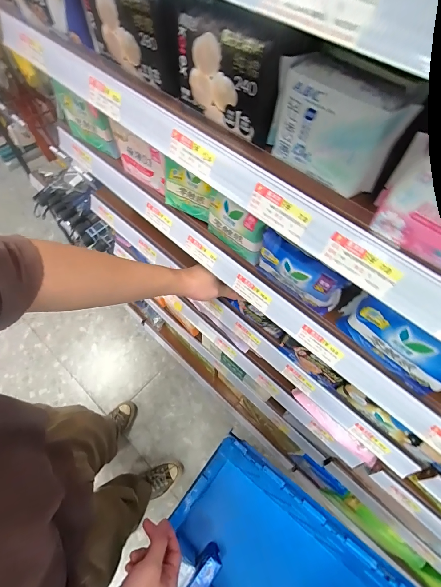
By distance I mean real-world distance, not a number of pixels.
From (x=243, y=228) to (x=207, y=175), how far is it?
8.9cm

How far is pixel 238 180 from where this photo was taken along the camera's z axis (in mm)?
284

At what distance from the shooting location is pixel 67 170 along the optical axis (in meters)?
1.160

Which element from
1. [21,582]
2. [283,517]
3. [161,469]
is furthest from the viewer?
[161,469]

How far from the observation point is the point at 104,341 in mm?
1663

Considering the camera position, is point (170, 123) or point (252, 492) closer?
point (170, 123)

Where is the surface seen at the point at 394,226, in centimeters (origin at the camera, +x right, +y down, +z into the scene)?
(13.3, -5.1, 21.9)

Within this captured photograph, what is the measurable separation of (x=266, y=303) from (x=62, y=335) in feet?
5.310

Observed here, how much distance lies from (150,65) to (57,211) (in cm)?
98.5

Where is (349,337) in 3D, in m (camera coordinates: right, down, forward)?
(0.164, 0.056, 0.366)

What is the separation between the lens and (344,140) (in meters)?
0.215

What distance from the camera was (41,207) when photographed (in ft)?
3.791

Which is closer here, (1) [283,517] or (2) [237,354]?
(2) [237,354]

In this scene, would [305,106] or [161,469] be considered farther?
[161,469]

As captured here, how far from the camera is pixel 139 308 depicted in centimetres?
147.7

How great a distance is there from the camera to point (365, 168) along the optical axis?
22.9cm

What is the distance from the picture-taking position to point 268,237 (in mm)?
333

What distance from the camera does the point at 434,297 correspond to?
0.221 metres

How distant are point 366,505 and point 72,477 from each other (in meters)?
0.876

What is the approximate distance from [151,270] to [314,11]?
1.216ft

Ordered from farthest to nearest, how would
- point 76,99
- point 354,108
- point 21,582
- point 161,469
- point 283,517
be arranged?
point 161,469 → point 283,517 → point 76,99 → point 21,582 → point 354,108

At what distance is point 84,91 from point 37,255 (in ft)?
0.742

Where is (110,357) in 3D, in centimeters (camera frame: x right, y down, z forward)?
(-60.1, 35.3, 156.7)
